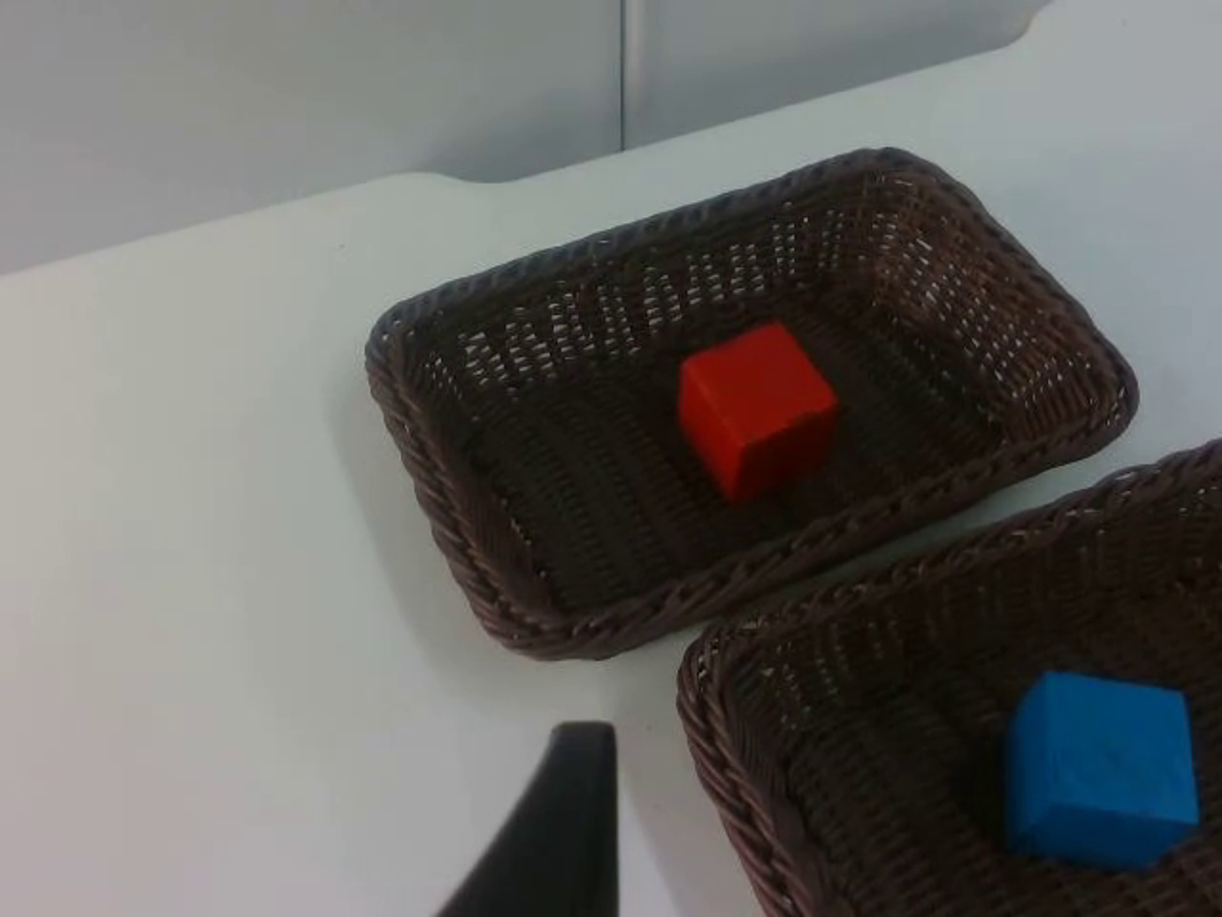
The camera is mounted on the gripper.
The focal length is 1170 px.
### If the blue cube at (1100,784) stays put and the red cube at (757,405) is nudged so they separate, which way is the red cube at (757,405) nudged, right or left, as the camera sees it?
left

### Would pushing the blue cube at (1100,784) toward the red cube at (757,405) send it rightward in this image?
no

